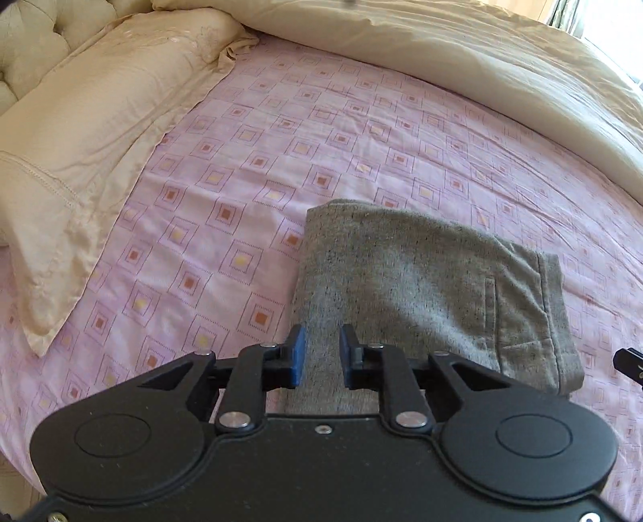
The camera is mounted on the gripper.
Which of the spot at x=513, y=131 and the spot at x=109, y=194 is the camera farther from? the spot at x=513, y=131
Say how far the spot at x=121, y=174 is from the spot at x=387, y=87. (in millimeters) 441mm
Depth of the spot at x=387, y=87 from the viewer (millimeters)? 451mm
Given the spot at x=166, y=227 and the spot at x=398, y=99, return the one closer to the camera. the spot at x=166, y=227
